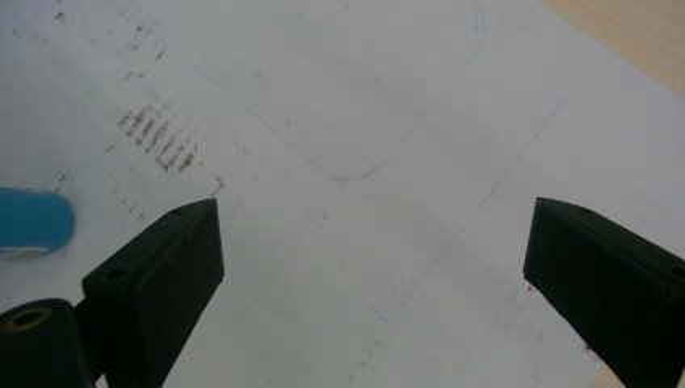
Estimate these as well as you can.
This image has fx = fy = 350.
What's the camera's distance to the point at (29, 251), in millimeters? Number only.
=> 249
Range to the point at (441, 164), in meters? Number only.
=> 0.250
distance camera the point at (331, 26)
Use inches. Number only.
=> 10.8
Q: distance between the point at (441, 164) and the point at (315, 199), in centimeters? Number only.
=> 9.4
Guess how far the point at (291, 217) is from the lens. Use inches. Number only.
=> 10.1
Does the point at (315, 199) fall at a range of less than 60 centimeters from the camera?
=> Yes.
